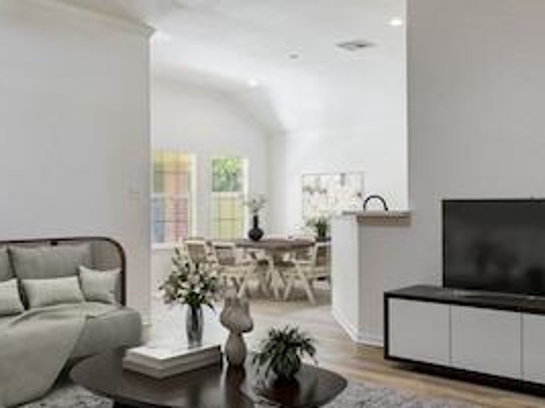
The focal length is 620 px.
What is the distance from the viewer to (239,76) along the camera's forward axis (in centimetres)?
855

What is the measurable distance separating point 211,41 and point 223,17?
3.00 feet

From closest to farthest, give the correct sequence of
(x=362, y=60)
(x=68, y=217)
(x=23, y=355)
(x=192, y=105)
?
(x=23, y=355), (x=68, y=217), (x=362, y=60), (x=192, y=105)

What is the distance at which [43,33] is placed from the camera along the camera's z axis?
5.40 metres

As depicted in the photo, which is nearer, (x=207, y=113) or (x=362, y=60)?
(x=362, y=60)

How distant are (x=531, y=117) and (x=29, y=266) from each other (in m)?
3.70

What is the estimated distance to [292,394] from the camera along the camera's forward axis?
2.64m

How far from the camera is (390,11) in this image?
18.5 ft

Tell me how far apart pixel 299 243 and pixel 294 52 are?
2323 millimetres

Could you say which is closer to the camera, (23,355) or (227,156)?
(23,355)

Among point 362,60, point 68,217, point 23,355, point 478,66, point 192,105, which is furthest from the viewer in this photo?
point 192,105

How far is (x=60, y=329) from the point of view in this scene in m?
3.88

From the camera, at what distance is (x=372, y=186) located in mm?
9515

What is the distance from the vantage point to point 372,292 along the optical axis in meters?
5.18

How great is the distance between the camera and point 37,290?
171 inches

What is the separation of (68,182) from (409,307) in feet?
10.4

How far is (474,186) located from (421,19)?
1.39 meters

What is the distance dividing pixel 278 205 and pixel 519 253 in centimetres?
678

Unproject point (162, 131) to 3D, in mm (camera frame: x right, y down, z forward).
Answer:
(-1571, -1036, 8964)

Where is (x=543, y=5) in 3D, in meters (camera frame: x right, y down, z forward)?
(1.87, -1.37, 4.25)

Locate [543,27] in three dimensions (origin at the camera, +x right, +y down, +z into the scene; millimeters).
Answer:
(1869, -1215, 4255)

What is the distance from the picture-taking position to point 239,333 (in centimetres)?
298
